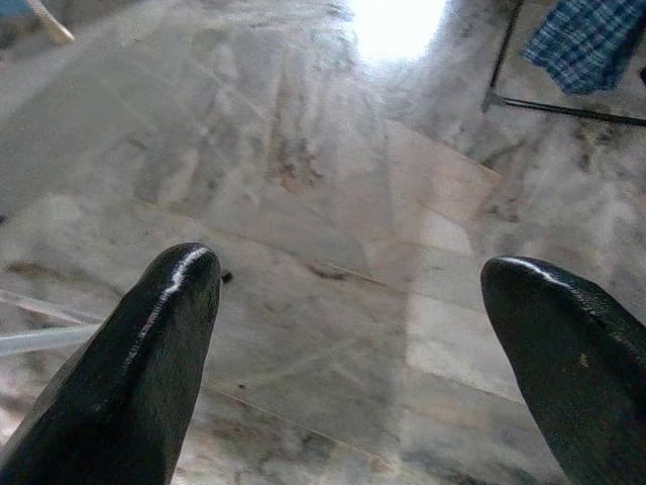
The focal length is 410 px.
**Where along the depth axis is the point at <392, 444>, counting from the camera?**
686 millimeters

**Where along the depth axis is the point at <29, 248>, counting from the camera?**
880 millimeters

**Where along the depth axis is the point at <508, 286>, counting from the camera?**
90 millimeters

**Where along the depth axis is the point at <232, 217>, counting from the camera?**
921 millimeters

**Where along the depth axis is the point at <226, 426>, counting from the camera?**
695 millimeters

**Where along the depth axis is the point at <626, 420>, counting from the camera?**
60 millimeters

